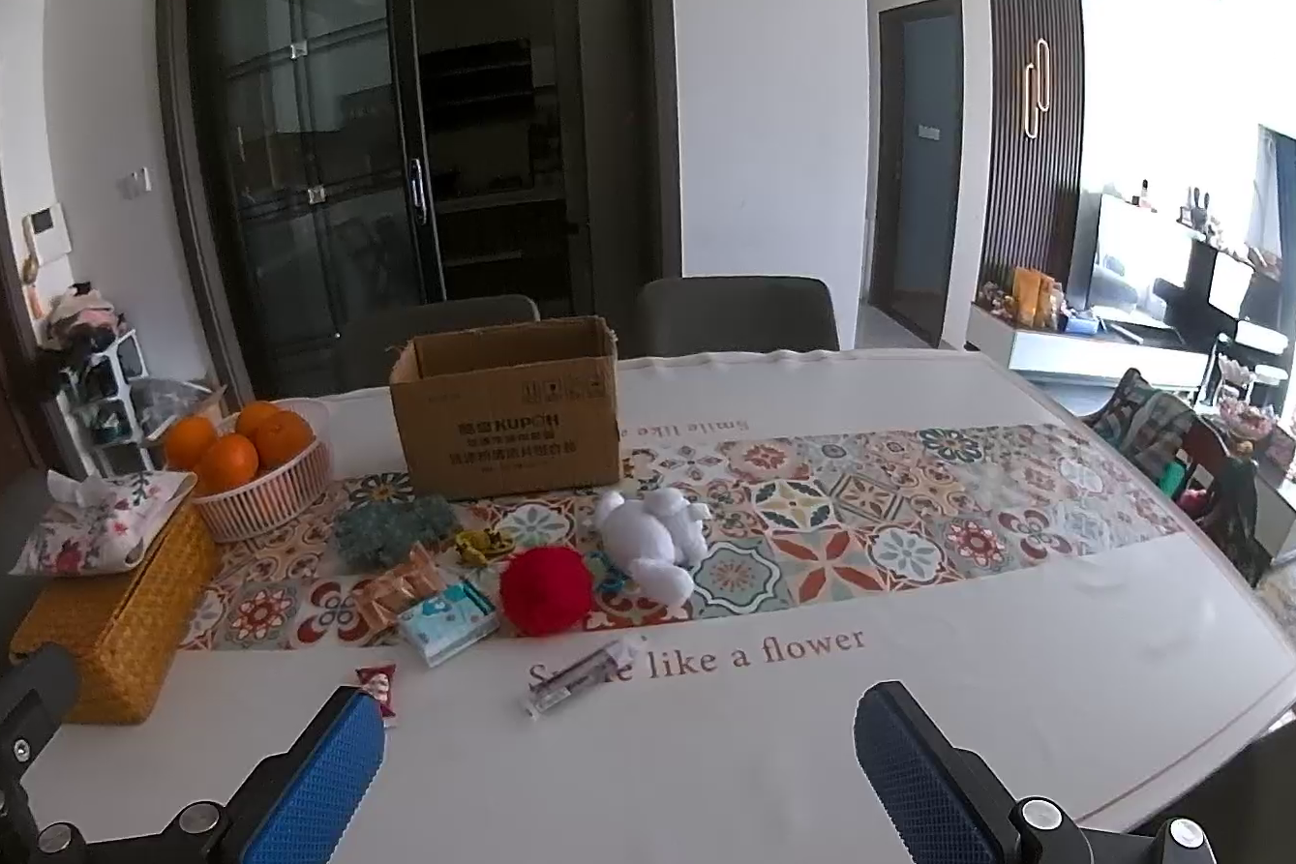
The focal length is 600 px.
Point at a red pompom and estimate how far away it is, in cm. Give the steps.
Position in the image: (547, 585)
Edge pixels: (499, 591), (591, 591)
Apparent size = 591 - 499 = 92 px
Actual size ≈ 7.4 cm
Depth = focal length * actual size / apparent size = 600 * 7.4 / 92 = 48.3 cm
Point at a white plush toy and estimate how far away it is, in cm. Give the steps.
Position in the image: (654, 537)
Edge pixels: (603, 543), (707, 551)
Apparent size = sqrt((707 - 603)^2 + (551 - 543)^2) = 104 px
Actual size ≈ 9.3 cm
Depth = focal length * actual size / apparent size = 600 * 9.3 / 104 = 53.7 cm
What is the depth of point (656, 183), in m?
1.559
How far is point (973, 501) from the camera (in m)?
0.606
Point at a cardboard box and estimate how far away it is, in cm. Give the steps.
Position in the image: (498, 410)
Edge pixels: (396, 419), (616, 399)
Apparent size = sqrt((616 - 396)^2 + (419 - 399)^2) = 221 px
Actual size ≈ 22.7 cm
Depth = focal length * actual size / apparent size = 600 * 22.7 / 221 = 61.6 cm
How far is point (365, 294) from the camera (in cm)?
170.1
